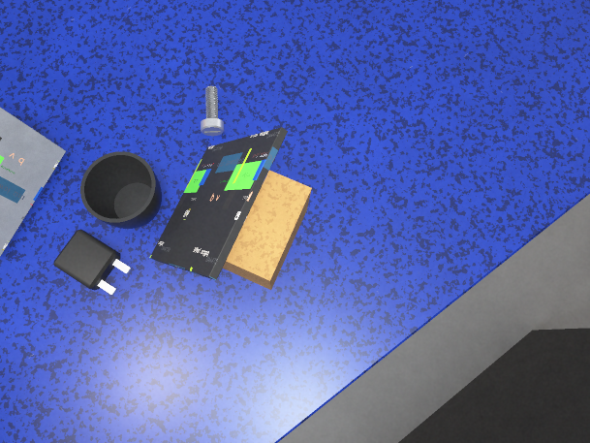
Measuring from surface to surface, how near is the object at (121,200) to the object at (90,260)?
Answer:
2 centimetres
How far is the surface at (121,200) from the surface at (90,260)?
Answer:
7 centimetres
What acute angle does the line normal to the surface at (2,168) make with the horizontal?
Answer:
28°
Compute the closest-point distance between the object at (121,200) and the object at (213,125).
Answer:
6 centimetres
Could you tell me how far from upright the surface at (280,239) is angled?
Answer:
89°
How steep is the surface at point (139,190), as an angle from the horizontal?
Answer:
0°
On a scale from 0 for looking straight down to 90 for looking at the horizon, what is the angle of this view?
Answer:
14°
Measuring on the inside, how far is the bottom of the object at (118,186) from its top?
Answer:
5 centimetres
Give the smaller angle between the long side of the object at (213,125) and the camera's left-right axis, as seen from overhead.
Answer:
87°
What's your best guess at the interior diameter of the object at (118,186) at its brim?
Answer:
6 centimetres
